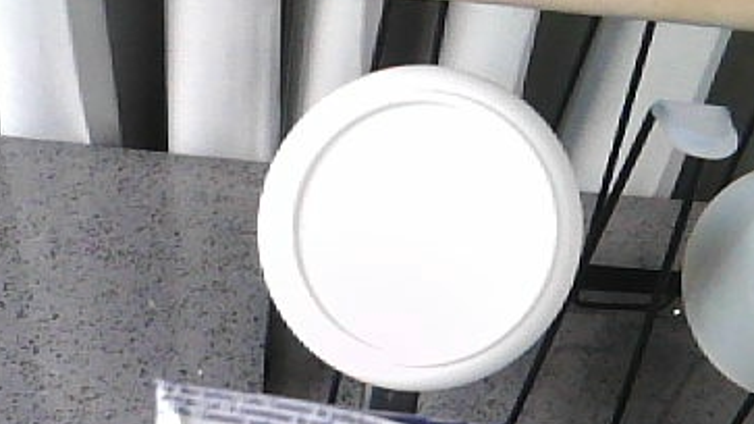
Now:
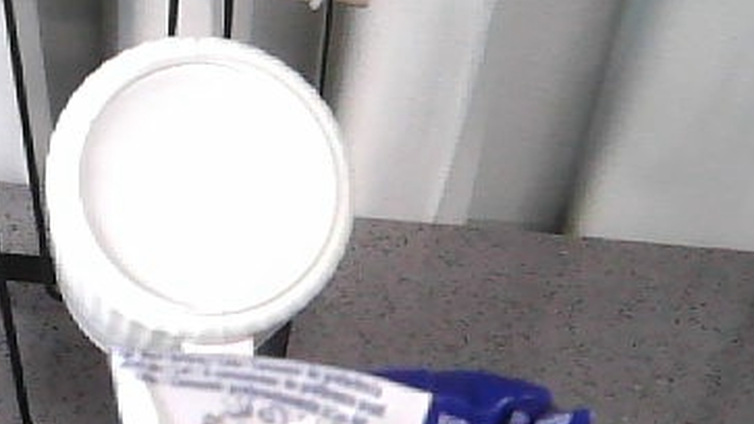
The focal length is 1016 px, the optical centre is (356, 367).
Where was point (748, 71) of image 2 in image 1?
out of view
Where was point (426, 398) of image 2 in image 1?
moved
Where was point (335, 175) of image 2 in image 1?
out of view
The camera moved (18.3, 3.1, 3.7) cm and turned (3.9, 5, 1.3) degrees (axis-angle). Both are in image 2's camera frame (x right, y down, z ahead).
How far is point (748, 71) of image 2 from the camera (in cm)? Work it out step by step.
Same point in image 1: out of view, so can't triangulate
Depth ≈ 47.7 cm
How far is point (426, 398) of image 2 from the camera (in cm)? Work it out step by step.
Same point in image 1: it moved, so can't triangulate
Depth ≈ 10.4 cm
